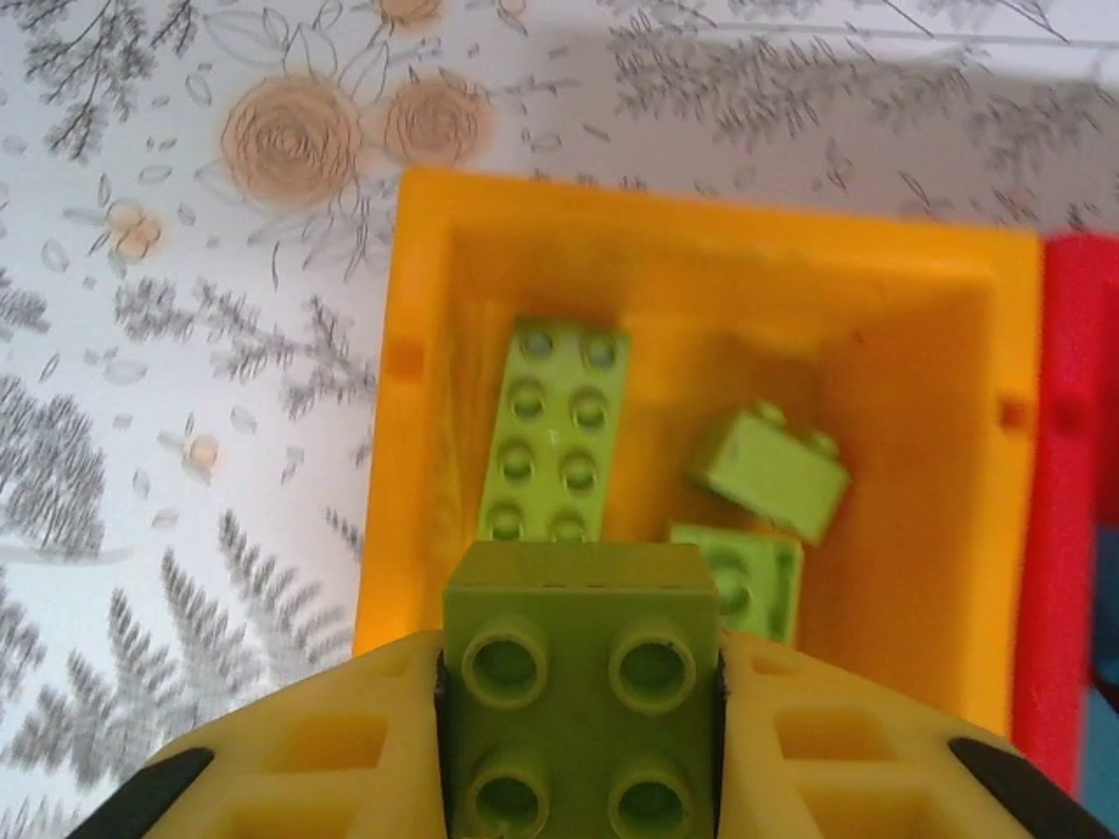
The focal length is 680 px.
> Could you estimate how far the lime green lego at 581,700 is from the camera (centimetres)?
About 7.7 cm
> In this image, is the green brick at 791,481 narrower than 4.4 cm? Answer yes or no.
Yes
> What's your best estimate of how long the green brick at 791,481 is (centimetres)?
About 3.7 cm
